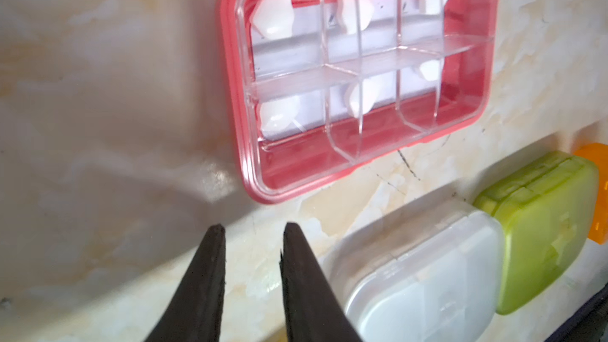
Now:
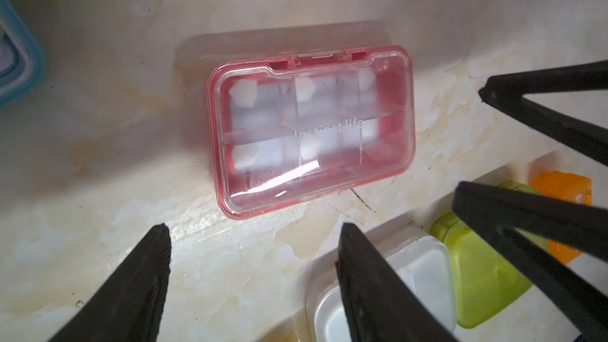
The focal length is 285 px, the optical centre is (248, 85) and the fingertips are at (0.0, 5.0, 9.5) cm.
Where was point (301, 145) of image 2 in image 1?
[351, 97]
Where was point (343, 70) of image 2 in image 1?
out of view
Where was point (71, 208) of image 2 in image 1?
out of view
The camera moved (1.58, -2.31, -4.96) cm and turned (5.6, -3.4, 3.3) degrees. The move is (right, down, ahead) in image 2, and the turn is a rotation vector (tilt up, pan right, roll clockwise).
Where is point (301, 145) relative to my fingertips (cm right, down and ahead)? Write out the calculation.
Match in image 1: (351, 97)
Lens distortion: small
With the camera's turn undone = (351, 97) rotated by (-5.6, 3.4, -3.3) degrees = (373, 119)
Parallax in x = 373 - 301 = 72 px
Pixels from centre = 373 - 248 = 125 px
Depth = (focal length · move right - pixels from centre · move ahead) / parallax = (285 · 1.58 - 125 · (-4.96)) / 72 = (450.3 - (-620)) / 72 = 1070.3 / 72 = 14.9 cm
Right of the camera ≈ 2.8 cm
Down from the camera ≈ 2.9 cm
Offset = (right, down, depth) - fingertips = (2.8, 2.9, 14.9) - (0.0, 5.0, 9.5) = (2.8, -2.1, 5.4) cm
Would the fingertips close on that exact spot? no
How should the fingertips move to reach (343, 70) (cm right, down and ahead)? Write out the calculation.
Match in image 1: out of view, so can't triangulate
Estimated depth ≈ 15.1 cm
Right of the camera = (x - centre x) · depth / focal length = (343 - 248) · 15.1 / 285 = 5.0 cm
Down from the camera = (y - centre y) · depth / focal length = (70 - 85) · 15.1 / 285 = -0.8 cm
Offset = (right, down, depth) - fingertips = (5.0, -0.8, 15.1) - (0.0, 5.0, 9.5) = (5.0, -5.8, 5.6) cm
Would the fingertips close on that exact spot? no
